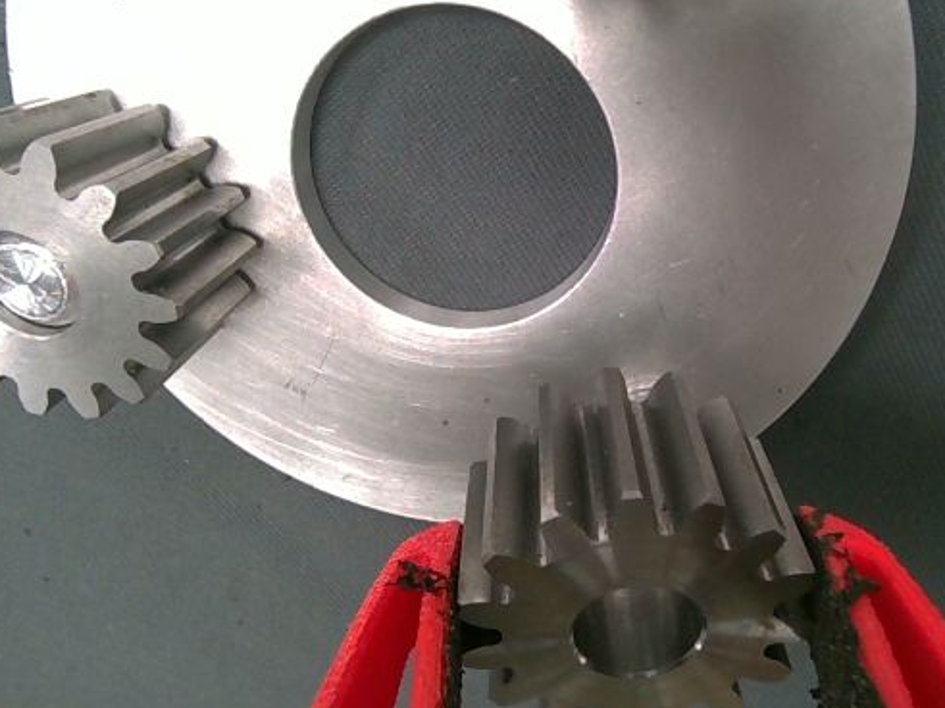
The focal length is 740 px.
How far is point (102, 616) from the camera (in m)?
0.17
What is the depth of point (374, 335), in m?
0.13
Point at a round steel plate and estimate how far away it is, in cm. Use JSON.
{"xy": [747, 72], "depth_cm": 10.5}
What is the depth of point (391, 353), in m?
0.13
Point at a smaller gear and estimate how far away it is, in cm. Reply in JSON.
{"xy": [93, 256], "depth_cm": 9.3}
